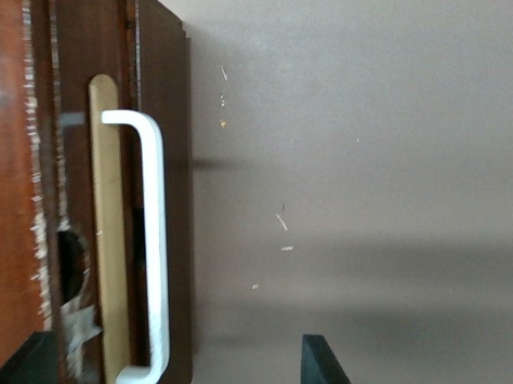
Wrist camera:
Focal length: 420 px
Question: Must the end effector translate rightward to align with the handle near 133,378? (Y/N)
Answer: N

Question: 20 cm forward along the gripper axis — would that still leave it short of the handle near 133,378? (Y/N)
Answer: N

